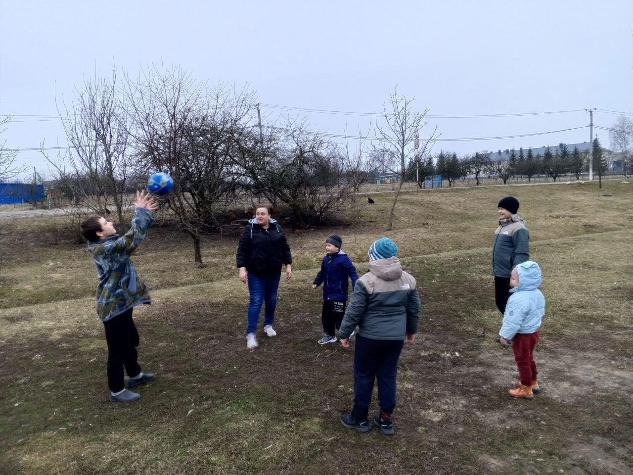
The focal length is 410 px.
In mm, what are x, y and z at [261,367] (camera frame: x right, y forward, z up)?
(-605, 4547, -1424)

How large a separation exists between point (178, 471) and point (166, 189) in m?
2.85

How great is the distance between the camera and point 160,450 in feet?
10.2

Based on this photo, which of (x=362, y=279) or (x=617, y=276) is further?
(x=617, y=276)

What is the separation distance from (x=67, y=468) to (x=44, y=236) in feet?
50.4

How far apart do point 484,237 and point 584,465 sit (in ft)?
40.2

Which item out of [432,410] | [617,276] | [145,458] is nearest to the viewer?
[145,458]

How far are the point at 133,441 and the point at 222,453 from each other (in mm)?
754

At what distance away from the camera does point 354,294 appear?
3131 millimetres

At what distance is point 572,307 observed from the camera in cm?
636

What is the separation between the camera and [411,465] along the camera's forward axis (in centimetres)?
287

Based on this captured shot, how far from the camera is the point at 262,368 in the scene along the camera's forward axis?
4.51 m

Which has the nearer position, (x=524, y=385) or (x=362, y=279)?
(x=362, y=279)

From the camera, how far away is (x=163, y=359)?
4.89 meters

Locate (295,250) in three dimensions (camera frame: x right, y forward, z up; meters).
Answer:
(-0.64, 12.90, -0.39)

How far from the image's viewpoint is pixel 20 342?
577 cm

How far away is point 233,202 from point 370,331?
1461 centimetres

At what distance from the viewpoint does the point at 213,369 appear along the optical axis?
4.52m

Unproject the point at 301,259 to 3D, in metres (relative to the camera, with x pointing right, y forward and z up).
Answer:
(-0.43, 11.75, -0.61)

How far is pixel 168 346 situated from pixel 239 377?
1507 millimetres

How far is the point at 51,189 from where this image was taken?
64.5 ft

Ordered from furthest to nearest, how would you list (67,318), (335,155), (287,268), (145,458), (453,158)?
(453,158), (335,155), (67,318), (287,268), (145,458)
